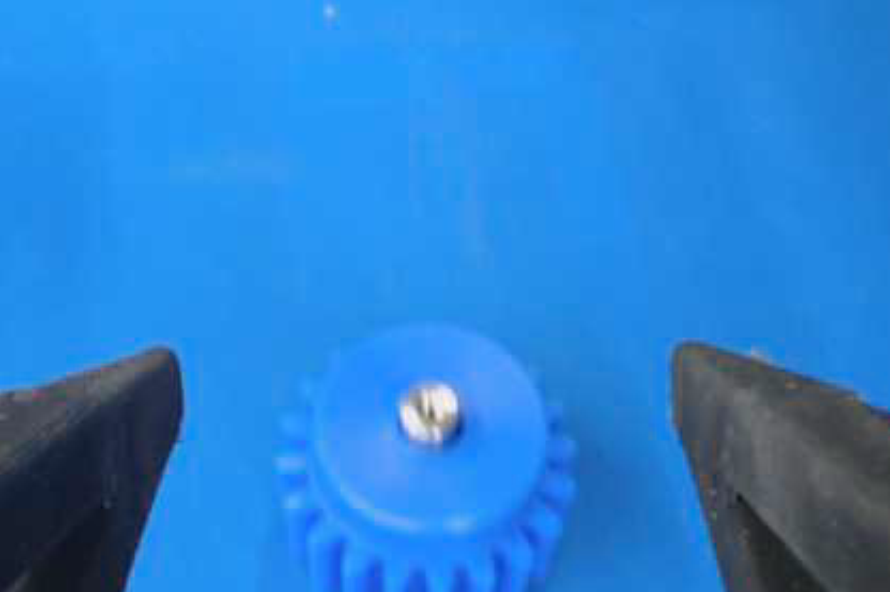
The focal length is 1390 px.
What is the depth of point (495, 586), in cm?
30.0
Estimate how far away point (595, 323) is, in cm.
34.7
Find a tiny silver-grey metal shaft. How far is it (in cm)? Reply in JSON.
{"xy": [426, 411], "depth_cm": 28.2}
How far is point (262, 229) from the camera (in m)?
0.356
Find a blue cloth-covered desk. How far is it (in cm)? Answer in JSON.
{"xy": [443, 48], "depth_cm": 39.1}
